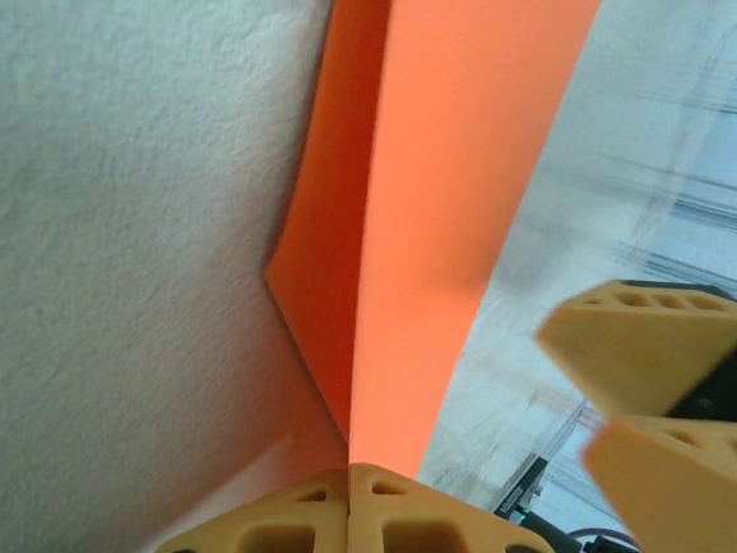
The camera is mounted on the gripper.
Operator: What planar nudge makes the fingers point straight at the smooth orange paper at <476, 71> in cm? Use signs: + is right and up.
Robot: [+2.7, +7.0]
